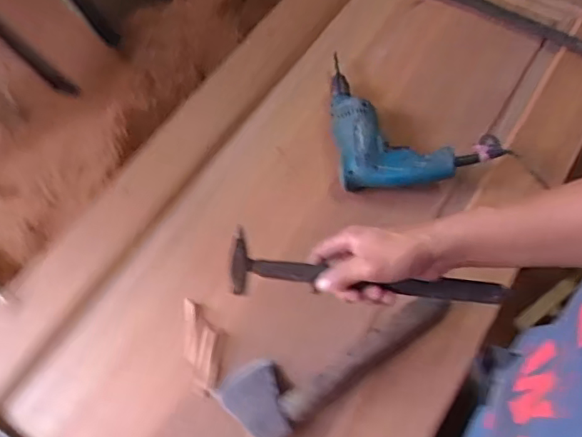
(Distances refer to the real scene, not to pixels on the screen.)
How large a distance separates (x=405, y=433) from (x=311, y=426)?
0.383 ft

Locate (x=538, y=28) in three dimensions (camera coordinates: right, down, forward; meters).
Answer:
(0.449, -0.344, 0.994)

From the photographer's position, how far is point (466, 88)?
3.071ft

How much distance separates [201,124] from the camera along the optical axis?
0.90m

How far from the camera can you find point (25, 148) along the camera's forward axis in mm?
1004

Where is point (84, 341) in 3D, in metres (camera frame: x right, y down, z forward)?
(-0.291, 0.174, 0.774)

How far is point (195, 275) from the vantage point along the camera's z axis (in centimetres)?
83.8

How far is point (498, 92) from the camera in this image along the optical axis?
93.3 centimetres

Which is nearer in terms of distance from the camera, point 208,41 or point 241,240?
point 241,240

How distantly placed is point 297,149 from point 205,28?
47.2 centimetres

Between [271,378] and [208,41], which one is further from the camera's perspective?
[208,41]

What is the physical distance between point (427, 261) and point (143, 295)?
1.493 ft

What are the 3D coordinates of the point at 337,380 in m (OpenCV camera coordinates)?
(0.059, 0.206, 0.700)

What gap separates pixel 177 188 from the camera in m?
0.88

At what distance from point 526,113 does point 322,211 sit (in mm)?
370

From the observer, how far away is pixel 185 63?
114.3cm

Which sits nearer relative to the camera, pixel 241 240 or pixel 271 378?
pixel 241 240

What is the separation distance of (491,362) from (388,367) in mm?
141

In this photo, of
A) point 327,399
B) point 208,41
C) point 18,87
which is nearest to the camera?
point 327,399

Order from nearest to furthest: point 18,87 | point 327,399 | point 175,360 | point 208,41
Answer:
1. point 327,399
2. point 175,360
3. point 18,87
4. point 208,41

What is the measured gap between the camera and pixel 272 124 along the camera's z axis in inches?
35.56

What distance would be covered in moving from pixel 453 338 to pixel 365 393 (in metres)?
0.13

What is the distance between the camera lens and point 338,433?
2.235ft
